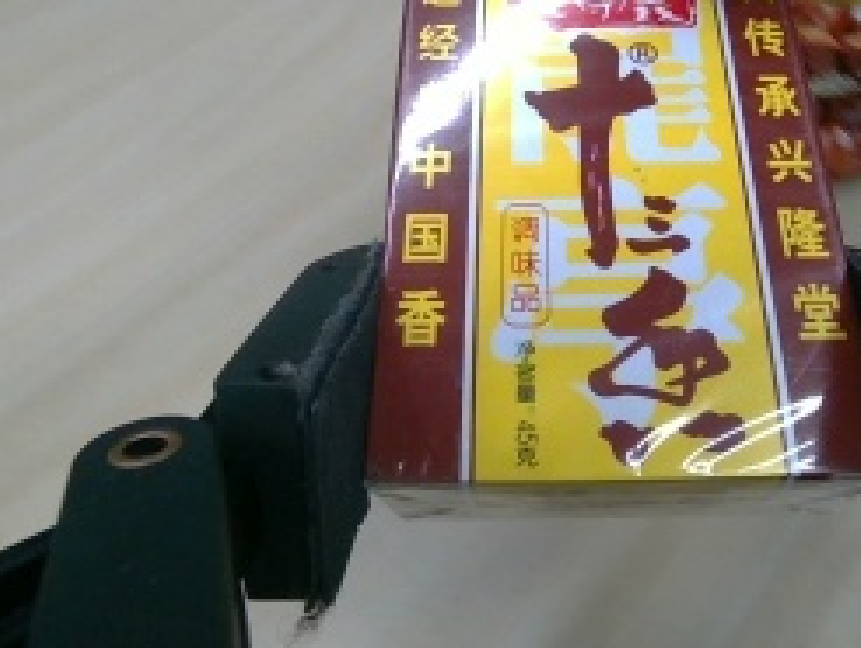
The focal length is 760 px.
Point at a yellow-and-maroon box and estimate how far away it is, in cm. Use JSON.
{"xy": [621, 355], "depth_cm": 8.0}
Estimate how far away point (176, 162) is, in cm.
27.3
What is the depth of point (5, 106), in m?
0.304
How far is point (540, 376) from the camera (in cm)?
7.8
